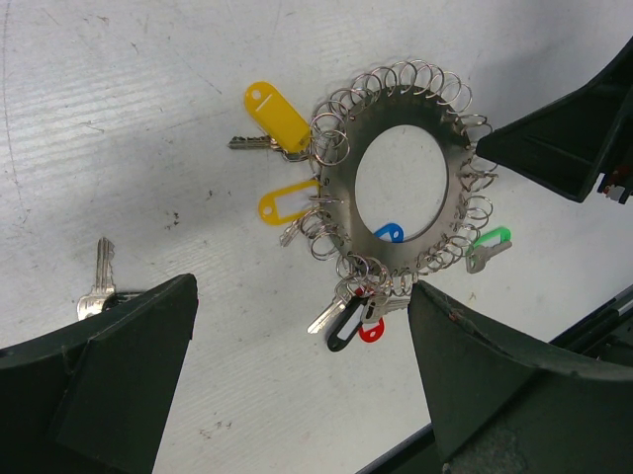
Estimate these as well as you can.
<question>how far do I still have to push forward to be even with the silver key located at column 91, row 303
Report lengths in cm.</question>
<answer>2.8</answer>
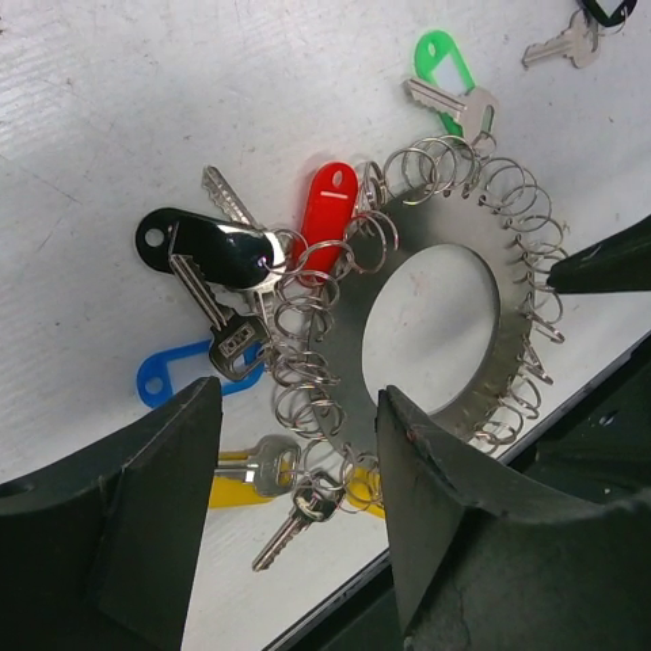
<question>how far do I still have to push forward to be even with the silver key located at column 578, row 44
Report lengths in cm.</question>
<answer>18.7</answer>
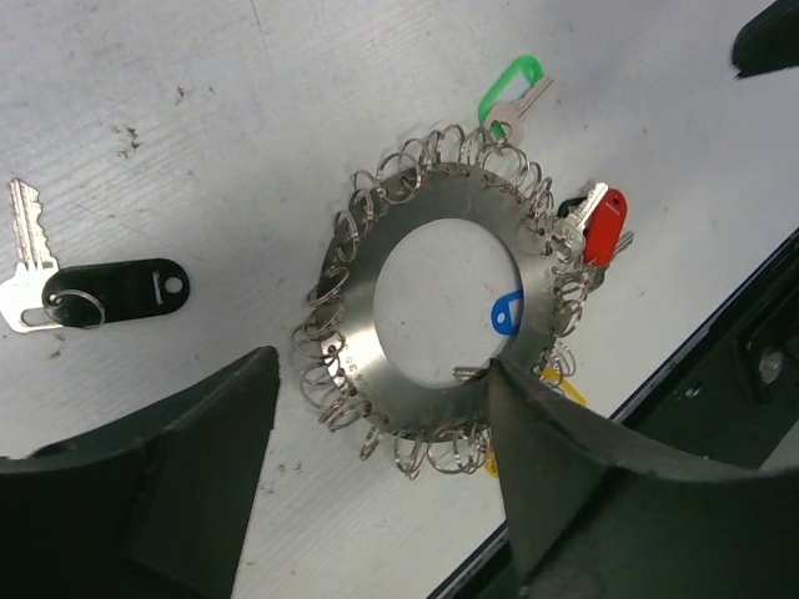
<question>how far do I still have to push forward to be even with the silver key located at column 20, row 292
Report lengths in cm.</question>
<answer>2.8</answer>
